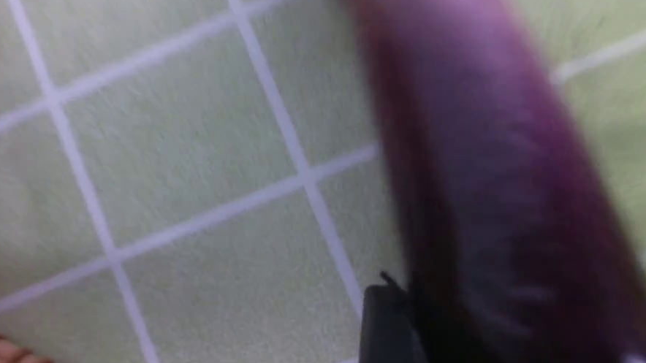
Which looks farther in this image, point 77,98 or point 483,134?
point 77,98

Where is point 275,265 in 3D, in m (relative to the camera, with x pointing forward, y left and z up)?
(0.135, 0.010, -0.017)

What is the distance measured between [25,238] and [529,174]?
104 millimetres

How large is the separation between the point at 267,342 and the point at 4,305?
0.059 metres

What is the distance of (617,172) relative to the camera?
12.8cm

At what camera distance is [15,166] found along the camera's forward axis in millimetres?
142

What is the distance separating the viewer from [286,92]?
0.447ft

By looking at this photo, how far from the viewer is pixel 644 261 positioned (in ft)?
0.410

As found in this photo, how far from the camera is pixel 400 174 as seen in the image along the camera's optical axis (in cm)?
12.2

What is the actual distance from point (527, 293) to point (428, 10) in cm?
5.2

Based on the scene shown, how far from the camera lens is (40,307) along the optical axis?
0.140 meters

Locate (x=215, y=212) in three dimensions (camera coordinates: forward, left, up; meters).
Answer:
(0.137, 0.023, -0.006)

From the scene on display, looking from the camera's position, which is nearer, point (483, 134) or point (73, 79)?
point (483, 134)

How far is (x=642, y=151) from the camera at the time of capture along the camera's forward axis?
12.7 cm

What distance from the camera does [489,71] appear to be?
0.386ft

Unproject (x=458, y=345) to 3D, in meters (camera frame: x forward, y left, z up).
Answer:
(0.110, -0.022, -0.027)

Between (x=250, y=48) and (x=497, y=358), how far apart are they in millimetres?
77

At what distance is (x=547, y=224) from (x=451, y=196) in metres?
0.016

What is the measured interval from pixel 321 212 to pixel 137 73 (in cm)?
5.0

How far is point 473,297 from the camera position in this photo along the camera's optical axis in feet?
0.363
